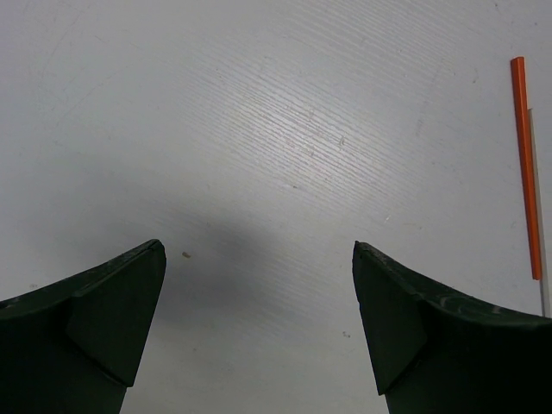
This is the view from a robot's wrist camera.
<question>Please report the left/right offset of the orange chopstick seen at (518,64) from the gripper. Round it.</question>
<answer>right: 8 inches</answer>
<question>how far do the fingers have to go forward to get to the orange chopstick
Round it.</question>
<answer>7 inches</answer>
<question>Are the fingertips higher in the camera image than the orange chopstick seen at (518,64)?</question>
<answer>no</answer>
